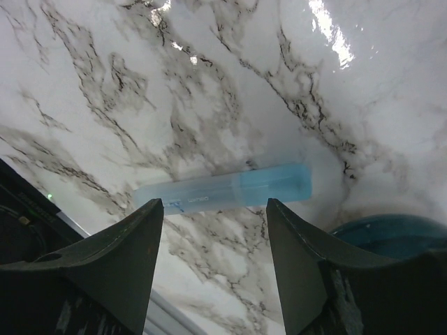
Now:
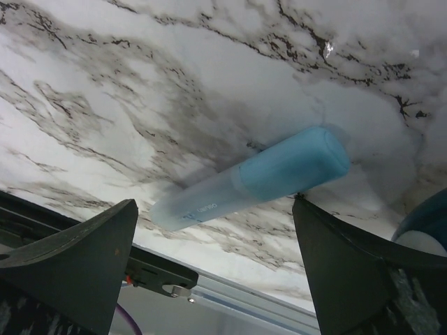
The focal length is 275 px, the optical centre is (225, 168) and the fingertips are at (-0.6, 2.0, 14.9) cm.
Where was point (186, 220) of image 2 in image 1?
[170, 208]
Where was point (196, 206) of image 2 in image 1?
[189, 196]
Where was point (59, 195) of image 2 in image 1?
[36, 152]
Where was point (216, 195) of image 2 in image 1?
[212, 190]
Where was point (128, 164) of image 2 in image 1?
[140, 146]
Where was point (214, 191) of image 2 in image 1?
[212, 187]
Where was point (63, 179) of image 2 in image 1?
[57, 138]
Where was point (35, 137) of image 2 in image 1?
[67, 91]
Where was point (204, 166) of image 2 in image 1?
[204, 168]
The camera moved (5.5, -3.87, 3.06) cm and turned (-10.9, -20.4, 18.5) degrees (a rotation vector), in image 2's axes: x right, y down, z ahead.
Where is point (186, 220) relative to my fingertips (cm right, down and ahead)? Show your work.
Match in image 1: (170, 208)
Lens distortion: small
With the camera's turn undone = (170, 208) rotated by (10.9, 20.4, -18.5) degrees = (275, 155)
Disparity in x = 275 - 186 = 89 px
Pixels from centre = 275 - 225 = 50 px
Depth = (focal length × move right - pixels from centre × move ahead) / disparity = (275 × 5.5 - 50 × 3.06) / 89 = (1512.5 - 153) / 89 = 1359.5 / 89 = 15.3 cm
Right of the camera = (x - centre x) × depth / focal length = (186 - 225) × 15.3 / 275 = -2.2 cm
Down from the camera = (y - centre y) × depth / focal length = (220 - 168) × 15.3 / 275 = 2.9 cm
From the fingertips = (right, down, depth) - fingertips = (-2.2, 2.9, 15.3) - (-0.6, 2.0, 14.9) = (-1.6, 0.9, 0.4) cm
Is that point where the fingertips would close? yes
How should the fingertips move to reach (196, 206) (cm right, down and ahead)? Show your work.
Match in image 1: (189, 196)
Lens distortion: small
With the camera's turn undone = (189, 196) rotated by (10.9, 20.4, -18.5) degrees = (289, 138)
Disparity in x = 289 - 196 = 93 px
Pixels from centre = 289 - 225 = 64 px
Depth = (focal length × move right - pixels from centre × move ahead) / disparity = (275 × 5.5 - 64 × 3.06) / 93 = (1512.5 - 195.84) / 93 = 1316.66 / 93 = 14.2 cm
Right of the camera = (x - centre x) × depth / focal length = (196 - 225) × 14.2 / 275 = -1.5 cm
Down from the camera = (y - centre y) × depth / focal length = (206 - 168) × 14.2 / 275 = 2.0 cm
From the fingertips = (right, down, depth) - fingertips = (-1.5, 2.0, 14.2) - (-0.6, 2.0, 14.9) = (-0.9, 0.0, -0.7) cm
Is that point where the fingertips would close? yes
